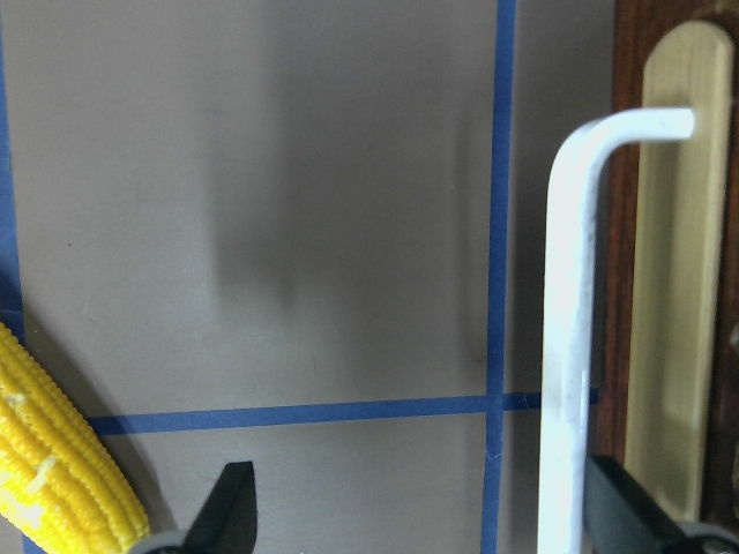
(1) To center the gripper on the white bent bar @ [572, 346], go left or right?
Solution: Right
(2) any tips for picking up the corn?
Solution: grip it gently across its sides
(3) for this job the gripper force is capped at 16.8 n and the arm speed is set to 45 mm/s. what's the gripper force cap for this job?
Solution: the gripper force is capped at 16.8 n.
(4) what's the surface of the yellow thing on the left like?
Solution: it's covered in rows of small, bumpy kernels.
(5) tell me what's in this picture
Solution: a yellow ear of corn and a white bent bar are on a grey surface marked with blue lines, with a dark brown piece holding a tan strip on the right and dark gripper fingers at the bottom.
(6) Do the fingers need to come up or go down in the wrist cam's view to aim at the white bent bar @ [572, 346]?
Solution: Up
